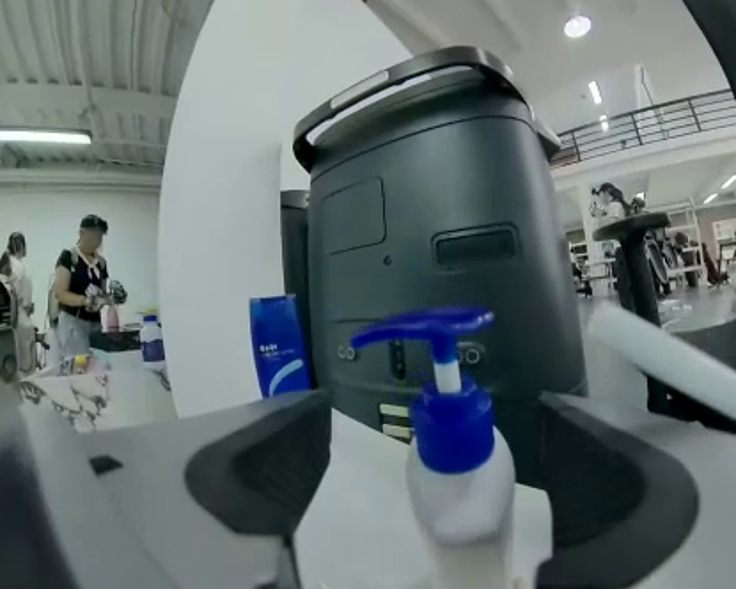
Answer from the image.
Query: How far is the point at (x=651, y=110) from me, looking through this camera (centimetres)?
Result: The depth is 247.5 centimetres.
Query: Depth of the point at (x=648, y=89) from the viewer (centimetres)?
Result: The depth is 235.0 centimetres.
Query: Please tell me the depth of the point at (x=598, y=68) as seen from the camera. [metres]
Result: About 2.742 metres.
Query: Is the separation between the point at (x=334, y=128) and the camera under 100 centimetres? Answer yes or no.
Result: Yes
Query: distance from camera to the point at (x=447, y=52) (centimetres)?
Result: The camera is 30.6 centimetres from the point at (x=447, y=52).
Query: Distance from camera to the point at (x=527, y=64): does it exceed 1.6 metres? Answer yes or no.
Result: Yes
